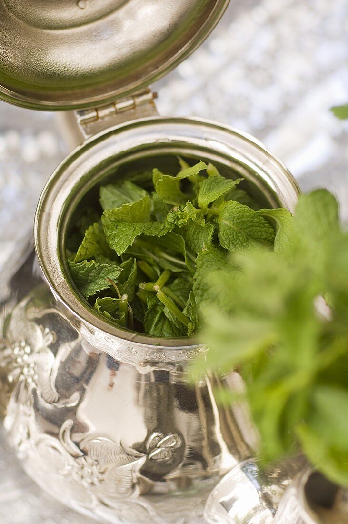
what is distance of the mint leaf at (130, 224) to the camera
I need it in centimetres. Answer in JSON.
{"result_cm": 22.0}

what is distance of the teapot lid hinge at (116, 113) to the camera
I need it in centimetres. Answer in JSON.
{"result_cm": 25.4}

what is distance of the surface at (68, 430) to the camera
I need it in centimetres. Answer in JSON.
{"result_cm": 21.9}

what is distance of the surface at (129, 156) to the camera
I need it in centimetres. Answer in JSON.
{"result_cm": 23.7}

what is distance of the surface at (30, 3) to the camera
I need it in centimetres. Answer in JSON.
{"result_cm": 24.0}

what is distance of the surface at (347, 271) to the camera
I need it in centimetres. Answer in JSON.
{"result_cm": 14.9}

